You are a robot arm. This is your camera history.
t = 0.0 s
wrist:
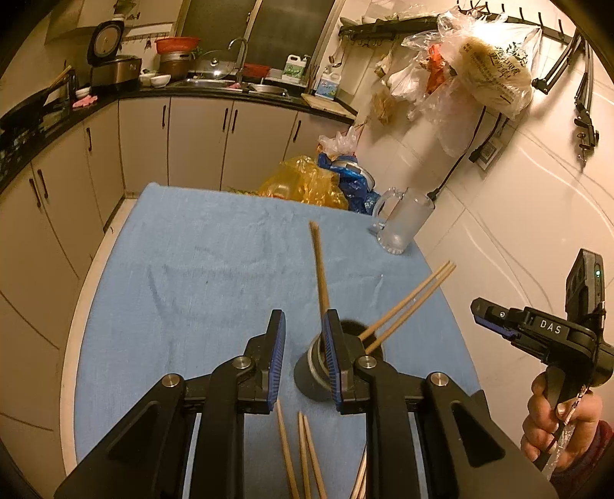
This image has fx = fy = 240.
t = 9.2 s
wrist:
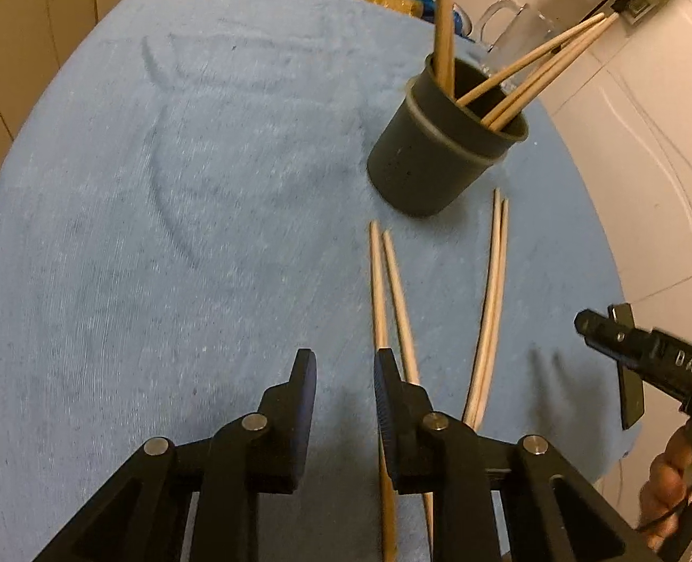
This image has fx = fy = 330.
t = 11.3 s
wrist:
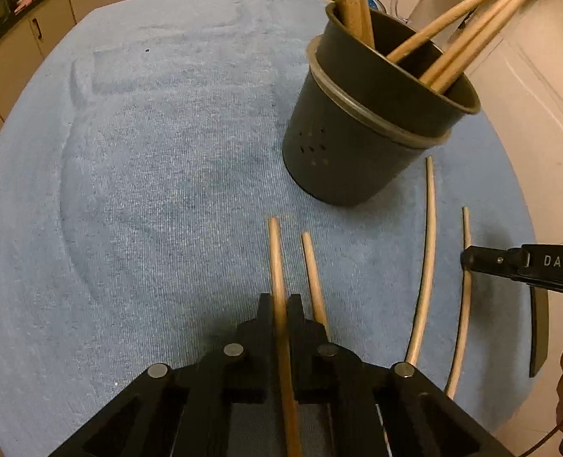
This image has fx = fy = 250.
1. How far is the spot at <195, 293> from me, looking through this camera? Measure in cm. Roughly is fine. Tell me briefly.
About 12 cm.
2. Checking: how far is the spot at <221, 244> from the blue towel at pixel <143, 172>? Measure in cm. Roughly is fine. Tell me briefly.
Estimated: 7 cm.
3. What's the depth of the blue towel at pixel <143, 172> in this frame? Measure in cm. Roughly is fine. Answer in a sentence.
Its depth is about 13 cm.
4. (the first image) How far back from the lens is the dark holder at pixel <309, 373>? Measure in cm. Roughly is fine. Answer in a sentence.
It's 24 cm away.
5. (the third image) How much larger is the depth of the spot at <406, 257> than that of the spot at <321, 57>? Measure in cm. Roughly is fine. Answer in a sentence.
It's 7 cm farther away.
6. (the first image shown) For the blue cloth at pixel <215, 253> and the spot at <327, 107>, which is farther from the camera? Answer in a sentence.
The more distant is the spot at <327, 107>.
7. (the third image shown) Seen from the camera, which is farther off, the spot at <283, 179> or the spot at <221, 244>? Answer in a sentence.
The spot at <283, 179>, it's more distant.
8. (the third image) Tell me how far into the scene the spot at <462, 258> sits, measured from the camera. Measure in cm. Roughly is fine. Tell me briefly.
Looks like 16 cm.
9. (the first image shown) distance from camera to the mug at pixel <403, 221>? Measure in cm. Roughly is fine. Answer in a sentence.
It's roughly 50 cm from the lens.
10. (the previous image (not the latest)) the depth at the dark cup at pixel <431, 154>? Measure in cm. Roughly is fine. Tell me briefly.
Close to 19 cm.
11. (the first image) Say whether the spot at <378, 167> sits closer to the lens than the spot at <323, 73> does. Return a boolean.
true
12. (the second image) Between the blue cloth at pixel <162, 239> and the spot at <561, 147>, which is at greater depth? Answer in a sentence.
The farther one is the spot at <561, 147>.
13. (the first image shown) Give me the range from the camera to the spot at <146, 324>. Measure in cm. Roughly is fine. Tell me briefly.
Looks like 26 cm.
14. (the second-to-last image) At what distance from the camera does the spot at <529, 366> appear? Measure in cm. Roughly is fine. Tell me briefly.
Roughly 23 cm from the viewpoint.
